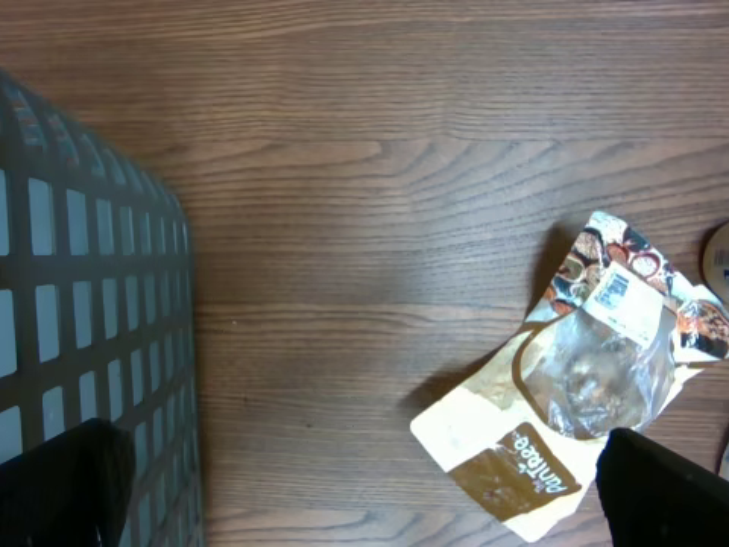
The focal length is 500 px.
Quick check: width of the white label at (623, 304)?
48 mm
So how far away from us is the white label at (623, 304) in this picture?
320 mm
